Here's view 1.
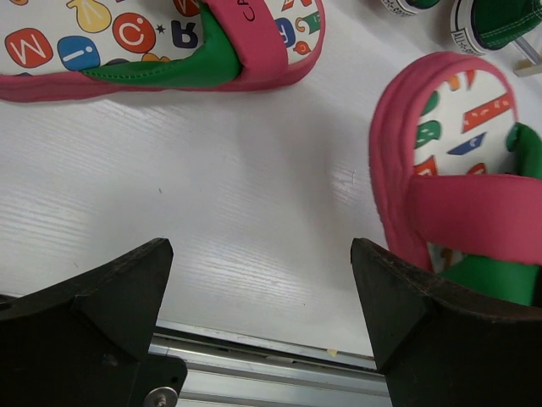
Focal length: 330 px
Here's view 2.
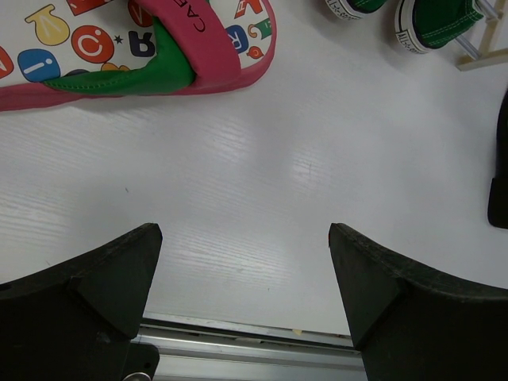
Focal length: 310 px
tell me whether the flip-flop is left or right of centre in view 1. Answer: right
